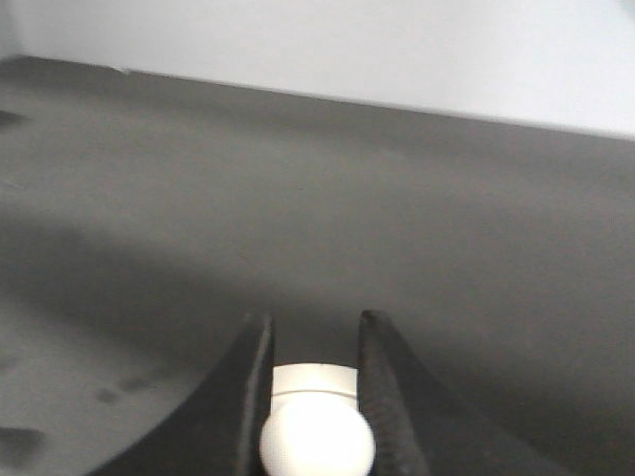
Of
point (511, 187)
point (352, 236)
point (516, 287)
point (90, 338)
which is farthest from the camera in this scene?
point (511, 187)

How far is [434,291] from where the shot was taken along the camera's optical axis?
355mm

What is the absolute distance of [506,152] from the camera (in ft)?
1.846

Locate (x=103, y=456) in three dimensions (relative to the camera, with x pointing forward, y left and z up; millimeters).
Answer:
(245, 99, -101)

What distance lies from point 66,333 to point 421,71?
525 mm

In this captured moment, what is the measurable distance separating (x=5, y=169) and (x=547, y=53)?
23.23 inches

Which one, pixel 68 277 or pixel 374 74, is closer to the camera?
pixel 68 277

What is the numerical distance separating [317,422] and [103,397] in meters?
0.229

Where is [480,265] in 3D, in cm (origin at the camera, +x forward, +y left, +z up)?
(38.3, -11.9, -2.0)

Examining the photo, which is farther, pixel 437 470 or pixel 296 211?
pixel 296 211

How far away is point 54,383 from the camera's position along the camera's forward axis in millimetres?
281

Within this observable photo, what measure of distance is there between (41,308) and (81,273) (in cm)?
4.1

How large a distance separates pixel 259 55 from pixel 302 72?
7.2 cm

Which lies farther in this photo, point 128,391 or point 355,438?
point 128,391

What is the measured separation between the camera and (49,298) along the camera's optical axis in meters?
0.343

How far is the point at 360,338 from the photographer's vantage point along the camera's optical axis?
108 mm

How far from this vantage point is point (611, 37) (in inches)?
22.00

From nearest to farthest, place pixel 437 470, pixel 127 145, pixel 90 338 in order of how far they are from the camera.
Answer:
1. pixel 437 470
2. pixel 90 338
3. pixel 127 145

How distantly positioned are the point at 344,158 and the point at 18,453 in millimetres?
393

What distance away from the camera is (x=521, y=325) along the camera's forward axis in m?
0.328

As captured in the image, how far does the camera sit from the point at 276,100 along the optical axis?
2.348 ft

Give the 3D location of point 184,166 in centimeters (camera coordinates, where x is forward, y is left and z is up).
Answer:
(52.6, 13.5, 7.3)

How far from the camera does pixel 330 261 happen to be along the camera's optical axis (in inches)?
15.12
